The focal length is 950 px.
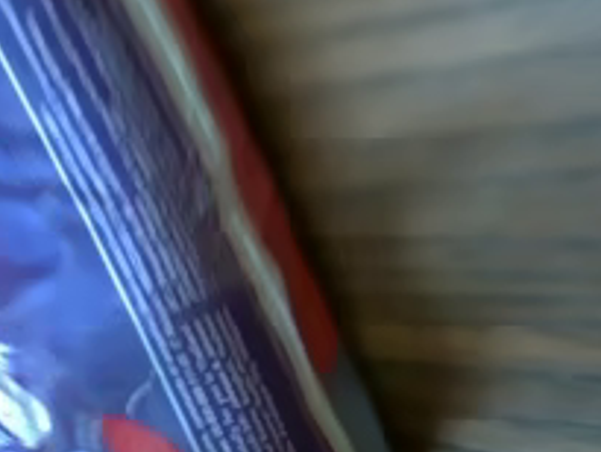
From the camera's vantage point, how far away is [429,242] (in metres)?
0.17

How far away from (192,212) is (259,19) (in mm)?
44

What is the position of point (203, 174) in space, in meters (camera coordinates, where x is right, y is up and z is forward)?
(-0.015, 0.008, 0.147)

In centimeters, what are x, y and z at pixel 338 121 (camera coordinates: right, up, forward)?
(0.6, 1.7, 16.6)

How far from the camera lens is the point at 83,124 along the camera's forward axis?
0.13 m

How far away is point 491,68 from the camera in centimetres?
15.5

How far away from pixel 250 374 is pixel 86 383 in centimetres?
2.5

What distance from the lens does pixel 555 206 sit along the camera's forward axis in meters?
0.16

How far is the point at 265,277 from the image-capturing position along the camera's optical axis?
15.2cm

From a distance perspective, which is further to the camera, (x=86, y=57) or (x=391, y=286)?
(x=391, y=286)

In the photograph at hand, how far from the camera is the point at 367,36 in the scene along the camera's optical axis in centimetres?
16.1

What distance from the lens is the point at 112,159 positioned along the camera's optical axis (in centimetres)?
13.3

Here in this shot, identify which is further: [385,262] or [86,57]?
[385,262]

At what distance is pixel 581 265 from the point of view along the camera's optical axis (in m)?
0.16

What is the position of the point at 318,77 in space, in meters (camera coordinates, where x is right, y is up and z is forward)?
(0.002, 0.025, 0.166)

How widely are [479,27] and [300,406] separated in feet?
0.21

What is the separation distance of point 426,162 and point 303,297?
29mm

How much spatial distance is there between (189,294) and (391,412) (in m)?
0.05

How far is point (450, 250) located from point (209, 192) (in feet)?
0.14

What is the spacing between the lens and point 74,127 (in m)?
0.13
